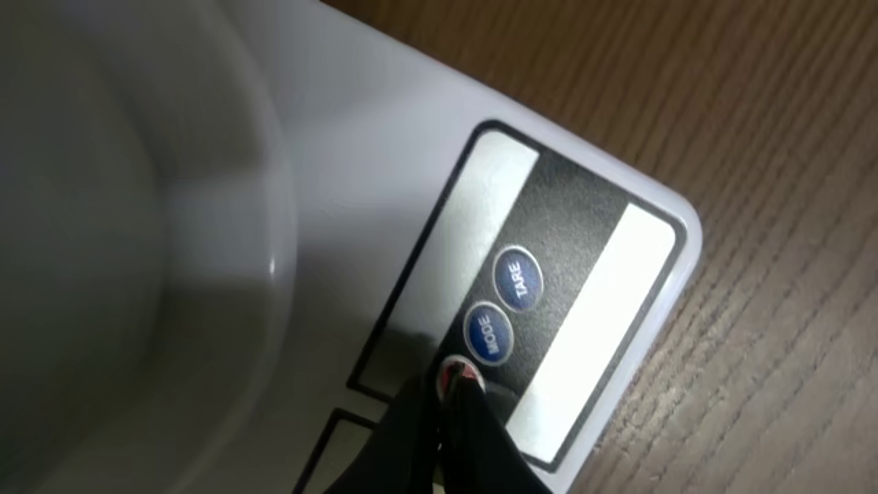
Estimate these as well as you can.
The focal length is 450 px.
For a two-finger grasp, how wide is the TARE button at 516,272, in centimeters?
1.1
